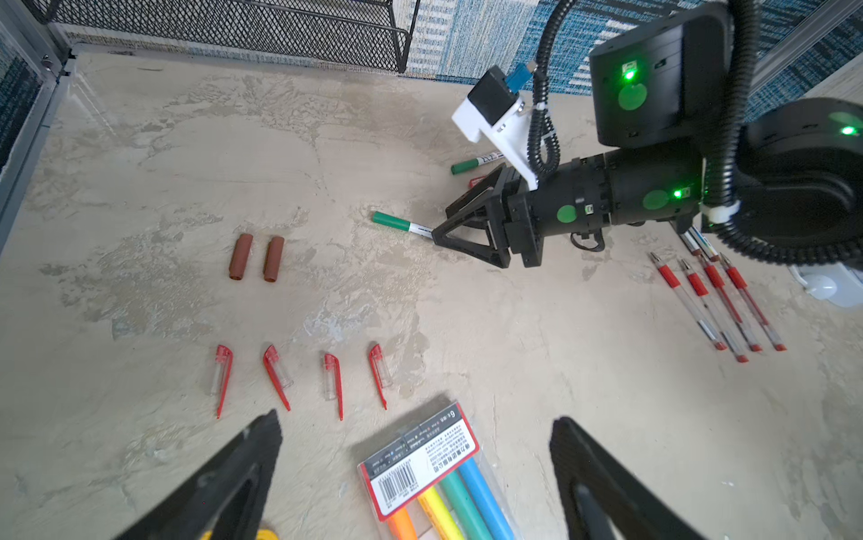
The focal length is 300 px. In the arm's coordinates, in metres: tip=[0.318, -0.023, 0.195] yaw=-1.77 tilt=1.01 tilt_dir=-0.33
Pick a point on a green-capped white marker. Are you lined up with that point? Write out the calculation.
Green-capped white marker: pixel (382, 218)
Where the gripper would land if lowered vertically: (366, 445)
Error right in the image ≈ 0.000 m
Error up in the image ≈ 0.206 m
Image right, in the arm's axes = (cos(yaw), sin(yaw)) = (cos(-1.77), sin(-1.77)) = (-0.198, -0.980)
Image up, in the arm's axes = (-sin(yaw), cos(yaw)) = (0.980, -0.198)
Move = error right * image right + error up * image up = 0.000 * (-0.198, -0.980) + 0.206 * (0.980, -0.198) = (0.202, -0.041) m
Goal = tip + move = (0.318, -0.023) + (0.202, -0.041) = (0.520, -0.064) m
Distance to move = sqrt(0.202^2 + (-0.041)^2) = 0.206 m
Lined up (within 0.02 m)? 0.206 >= 0.02, so no
